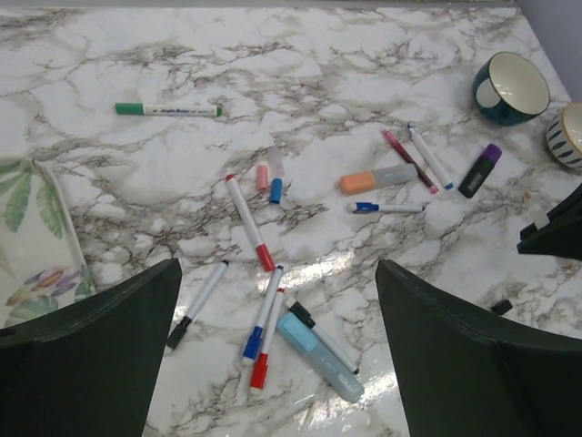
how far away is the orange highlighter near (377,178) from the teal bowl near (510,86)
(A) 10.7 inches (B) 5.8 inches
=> (A) 10.7 inches
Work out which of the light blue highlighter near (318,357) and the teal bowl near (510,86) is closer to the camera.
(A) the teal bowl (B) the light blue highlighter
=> (B) the light blue highlighter
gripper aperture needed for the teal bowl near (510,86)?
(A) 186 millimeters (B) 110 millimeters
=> (B) 110 millimeters
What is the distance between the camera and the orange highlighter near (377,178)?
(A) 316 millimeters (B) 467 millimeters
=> (B) 467 millimeters
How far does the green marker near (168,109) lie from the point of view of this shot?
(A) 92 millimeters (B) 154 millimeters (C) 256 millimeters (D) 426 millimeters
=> (D) 426 millimeters
